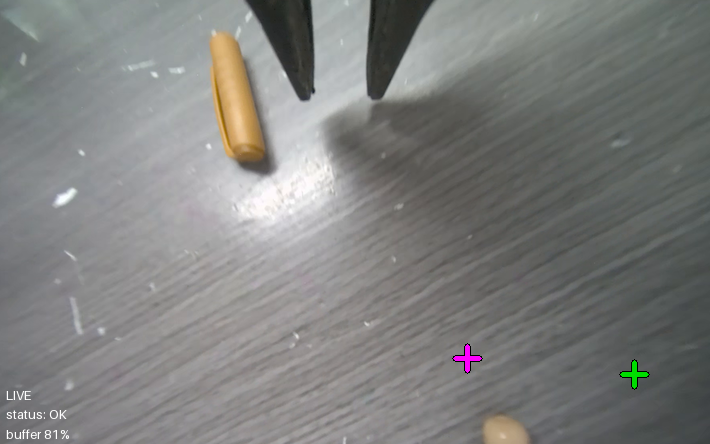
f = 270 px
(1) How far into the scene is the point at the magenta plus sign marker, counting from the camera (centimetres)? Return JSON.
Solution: {"result_cm": 7.7}
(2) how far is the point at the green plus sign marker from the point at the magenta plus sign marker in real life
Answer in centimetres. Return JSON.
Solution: {"result_cm": 4.0}
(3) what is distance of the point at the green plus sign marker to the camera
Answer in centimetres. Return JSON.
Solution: {"result_cm": 7.0}
